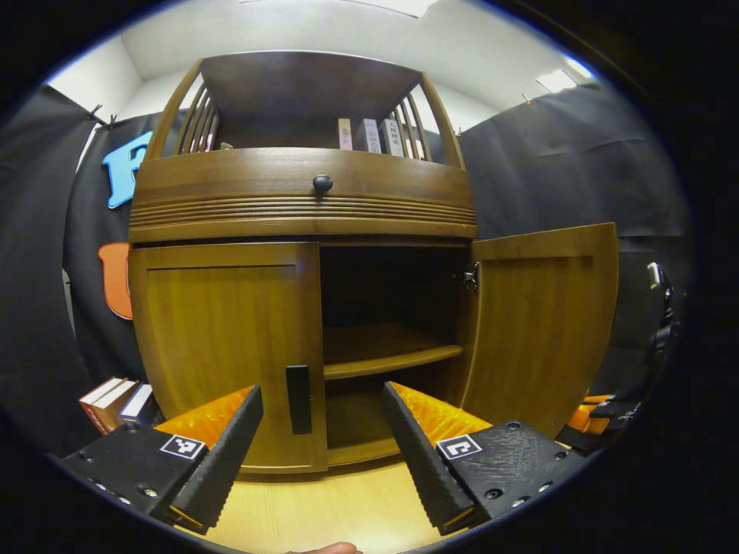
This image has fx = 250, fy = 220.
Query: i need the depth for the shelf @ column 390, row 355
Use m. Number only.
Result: 0.398
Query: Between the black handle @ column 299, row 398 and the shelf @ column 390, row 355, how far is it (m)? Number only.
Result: 0.172
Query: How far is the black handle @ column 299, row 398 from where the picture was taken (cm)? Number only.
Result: 29.5
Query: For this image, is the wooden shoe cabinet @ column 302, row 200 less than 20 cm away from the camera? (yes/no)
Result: no
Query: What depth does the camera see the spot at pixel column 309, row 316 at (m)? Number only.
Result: 0.308
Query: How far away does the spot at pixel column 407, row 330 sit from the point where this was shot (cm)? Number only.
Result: 55.9
